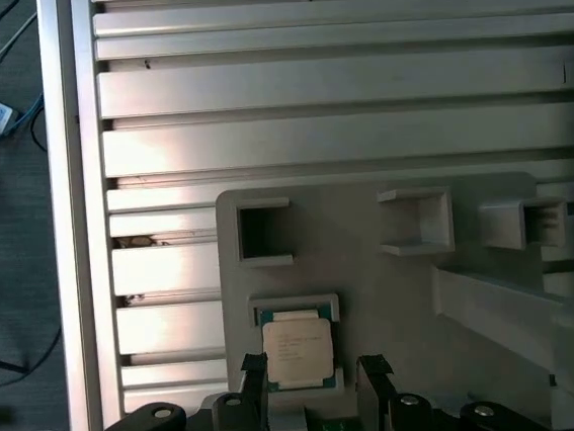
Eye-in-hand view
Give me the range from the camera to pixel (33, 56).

Approx. 107.2 centimetres

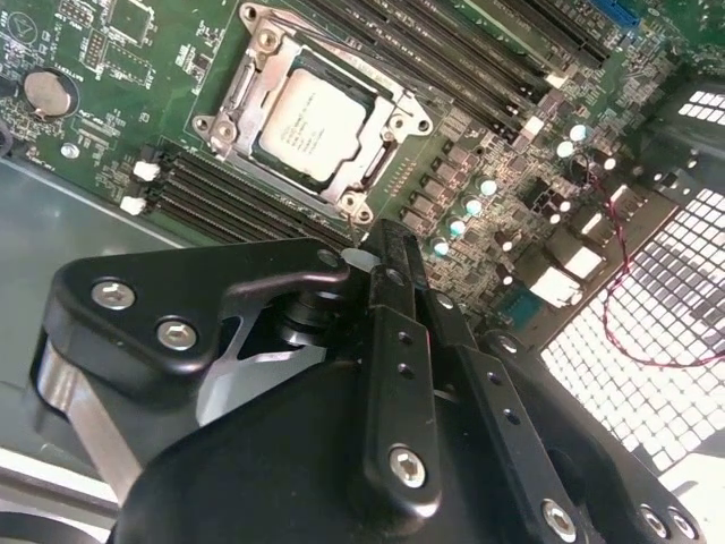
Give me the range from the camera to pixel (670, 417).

Approx. 17.1 centimetres

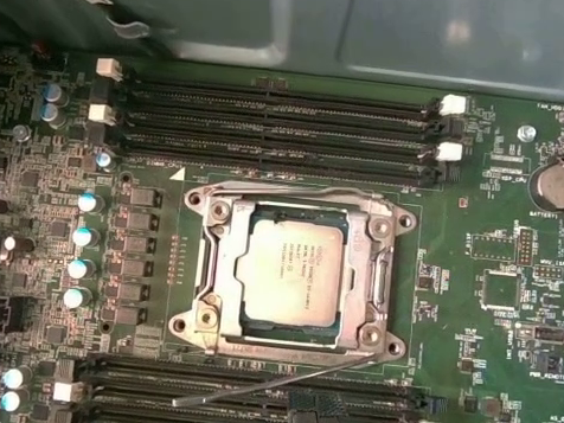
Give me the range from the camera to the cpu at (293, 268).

Approx. 20.2 centimetres

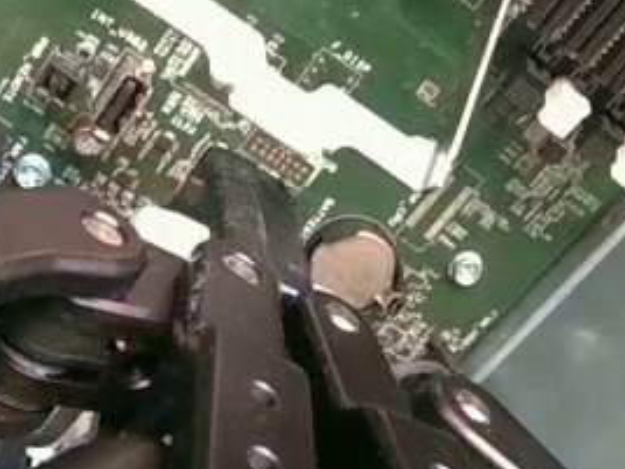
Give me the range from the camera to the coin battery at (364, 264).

Approx. 21.4 centimetres

